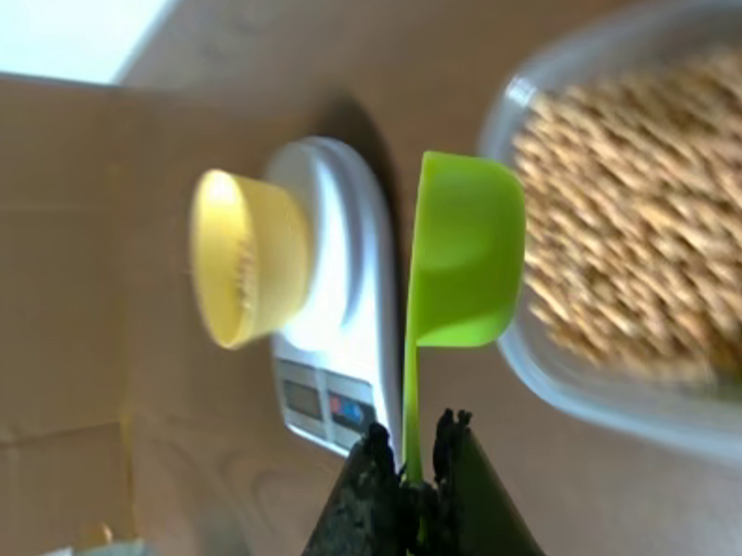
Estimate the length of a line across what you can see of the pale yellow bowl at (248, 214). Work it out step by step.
Real size ≈ 10.0 cm
Edges: (250, 180), (250, 339)
Size in pixels = 339 - 180 = 159 px
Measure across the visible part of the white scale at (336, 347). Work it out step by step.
Real size ≈ 21.7 cm
Edges: (326, 138), (340, 453)
Size in pixels = √((340 - 326)² + (453 - 138)²) = 315 px
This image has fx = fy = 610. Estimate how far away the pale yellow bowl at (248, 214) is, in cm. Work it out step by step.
Depth = focal length · real size / size in pixels = 610 · 10.0 / 159 = 38.4 cm
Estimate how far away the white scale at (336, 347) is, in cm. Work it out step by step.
Depth = focal length · real size / size in pixels = 610 · 21.7 / 315 = 42.0 cm
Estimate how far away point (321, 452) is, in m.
0.480
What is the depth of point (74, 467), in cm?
103.2
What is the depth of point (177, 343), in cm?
79.4
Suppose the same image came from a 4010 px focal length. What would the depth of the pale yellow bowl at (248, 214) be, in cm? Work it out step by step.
Depth = focal length · real size / size in pixels = 4010 · 10.0 / 159 = 252.2 cm
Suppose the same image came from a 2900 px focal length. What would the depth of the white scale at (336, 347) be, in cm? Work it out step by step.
Depth = focal length · real size / size in pixels = 2900 · 21.7 / 315 = 199.8 cm
